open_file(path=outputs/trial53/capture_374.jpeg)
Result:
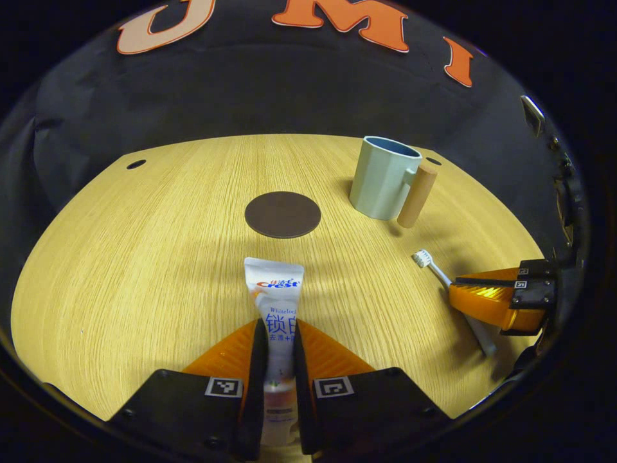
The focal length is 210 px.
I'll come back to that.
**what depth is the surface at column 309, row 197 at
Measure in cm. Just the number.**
26.5

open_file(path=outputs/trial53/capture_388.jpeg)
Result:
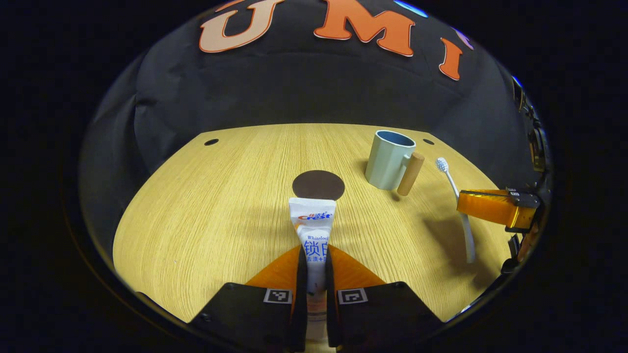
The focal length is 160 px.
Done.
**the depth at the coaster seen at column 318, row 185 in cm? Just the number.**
26.5

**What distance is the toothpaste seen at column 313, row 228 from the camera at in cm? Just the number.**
13.7

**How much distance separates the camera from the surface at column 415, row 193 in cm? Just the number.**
25.1

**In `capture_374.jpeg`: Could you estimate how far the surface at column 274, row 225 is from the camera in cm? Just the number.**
21.7

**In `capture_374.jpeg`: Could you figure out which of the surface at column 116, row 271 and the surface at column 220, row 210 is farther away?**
surface at column 220, row 210

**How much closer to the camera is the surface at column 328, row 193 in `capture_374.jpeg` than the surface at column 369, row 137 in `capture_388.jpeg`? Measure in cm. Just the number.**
16.2

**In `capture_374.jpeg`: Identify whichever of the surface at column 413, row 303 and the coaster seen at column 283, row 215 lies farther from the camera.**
coaster seen at column 283, row 215

